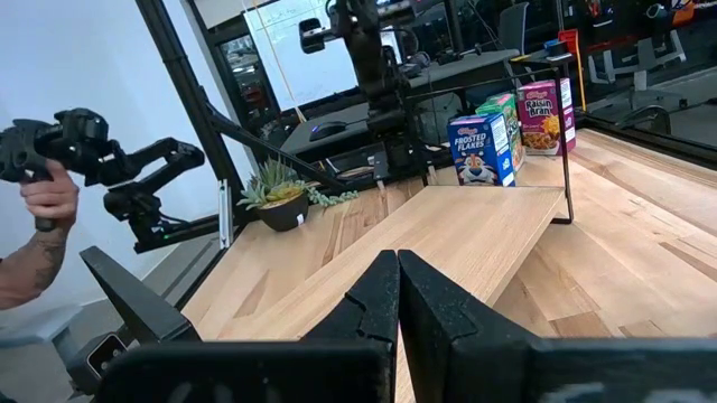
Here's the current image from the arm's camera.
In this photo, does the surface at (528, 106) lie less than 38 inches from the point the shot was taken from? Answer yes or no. Yes
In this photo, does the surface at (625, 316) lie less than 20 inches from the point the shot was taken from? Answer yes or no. Yes
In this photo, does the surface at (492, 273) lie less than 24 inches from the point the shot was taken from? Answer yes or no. Yes
